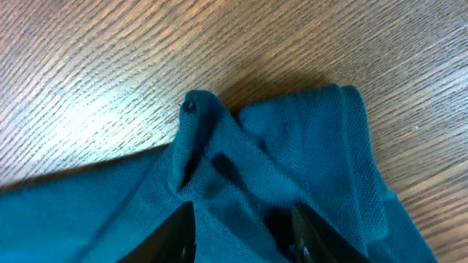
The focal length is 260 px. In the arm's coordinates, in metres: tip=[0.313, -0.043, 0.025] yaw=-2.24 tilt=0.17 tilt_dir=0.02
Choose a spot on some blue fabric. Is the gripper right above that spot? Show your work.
Blue fabric: pixel (273, 159)
Going straight down, the gripper lands at: (252, 194)
Error right in the image ≈ 0.008 m
Error up in the image ≈ 0.014 m
Image right, in the arm's axes = (cos(yaw), sin(yaw)) = (cos(-2.24), sin(-2.24)) = (-0.620, -0.784)
Image up, in the arm's axes = (-sin(yaw), cos(yaw)) = (0.784, -0.620)
Move = error right · image right + error up · image up = 0.008 · (-0.620, -0.784) + 0.014 · (0.784, -0.620) = (0.006, -0.015) m
Goal = tip + move = (0.313, -0.043) + (0.006, -0.015) = (0.319, -0.058) m
Length of the move = √(0.006² + (-0.015)²) = 0.016 m
Lined up (within 0.02 m)? 0.016 < 0.02, so yes
